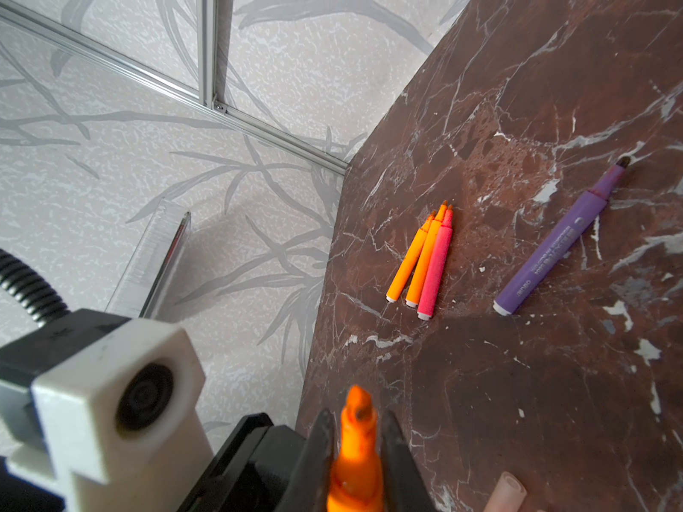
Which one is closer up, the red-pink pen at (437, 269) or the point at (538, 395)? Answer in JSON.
{"value": "point at (538, 395)"}
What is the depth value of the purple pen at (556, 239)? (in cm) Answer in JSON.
{"value_cm": 19.5}
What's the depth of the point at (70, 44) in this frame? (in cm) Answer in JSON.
{"value_cm": 66.9}
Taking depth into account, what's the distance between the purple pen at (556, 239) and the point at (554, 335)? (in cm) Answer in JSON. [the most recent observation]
{"value_cm": 6.2}
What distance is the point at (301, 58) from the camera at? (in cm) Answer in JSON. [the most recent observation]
{"value_cm": 62.0}
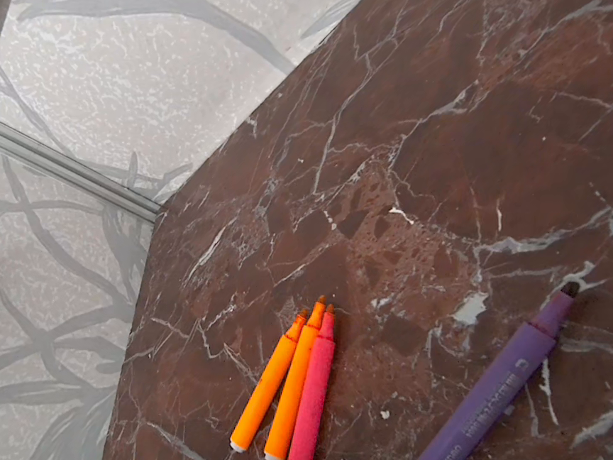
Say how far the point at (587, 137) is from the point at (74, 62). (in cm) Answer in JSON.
{"value_cm": 62.1}
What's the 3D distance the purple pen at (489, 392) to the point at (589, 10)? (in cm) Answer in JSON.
{"value_cm": 21.8}
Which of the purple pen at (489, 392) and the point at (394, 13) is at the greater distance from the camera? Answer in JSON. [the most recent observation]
{"value": "point at (394, 13)"}
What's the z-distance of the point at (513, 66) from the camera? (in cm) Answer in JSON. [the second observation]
{"value_cm": 36.2}
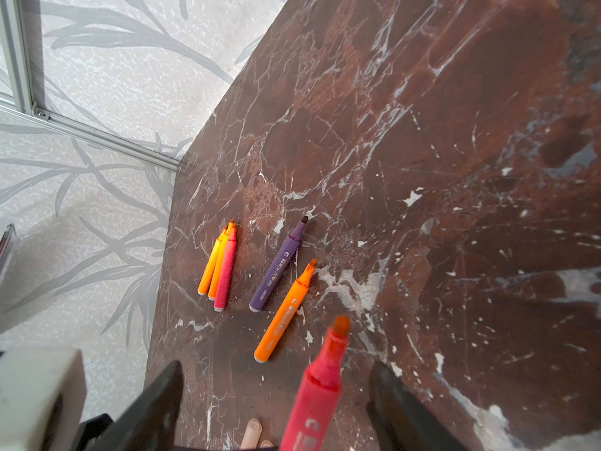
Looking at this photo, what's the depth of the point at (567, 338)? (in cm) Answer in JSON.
{"value_cm": 12.8}
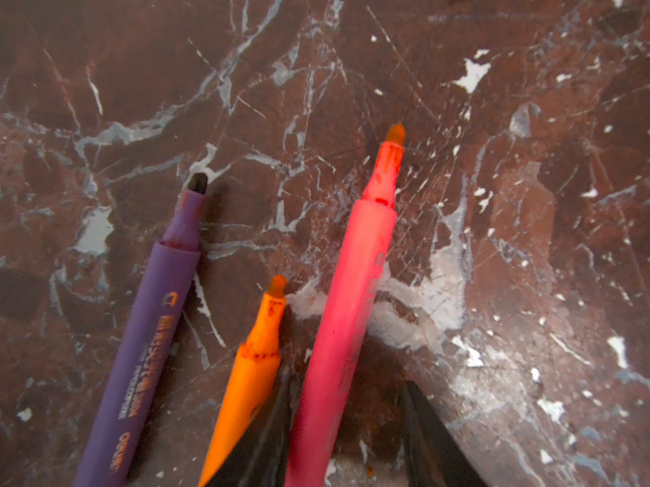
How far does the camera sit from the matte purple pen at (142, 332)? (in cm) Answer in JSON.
{"value_cm": 10.0}
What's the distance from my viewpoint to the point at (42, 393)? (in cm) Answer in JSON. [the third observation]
{"value_cm": 6.1}
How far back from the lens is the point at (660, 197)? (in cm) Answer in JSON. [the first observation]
{"value_cm": 15.9}
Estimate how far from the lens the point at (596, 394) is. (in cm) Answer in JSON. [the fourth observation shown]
{"value_cm": 8.4}
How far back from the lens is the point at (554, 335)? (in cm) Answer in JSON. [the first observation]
{"value_cm": 19.0}
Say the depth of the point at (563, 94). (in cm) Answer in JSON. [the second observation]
{"value_cm": 32.5}
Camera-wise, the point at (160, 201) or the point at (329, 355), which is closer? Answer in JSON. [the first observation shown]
{"value": "point at (329, 355)"}
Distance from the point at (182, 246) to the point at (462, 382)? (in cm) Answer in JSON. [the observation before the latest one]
{"value_cm": 57.3}
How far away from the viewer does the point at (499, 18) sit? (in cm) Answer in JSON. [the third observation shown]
{"value_cm": 17.9}
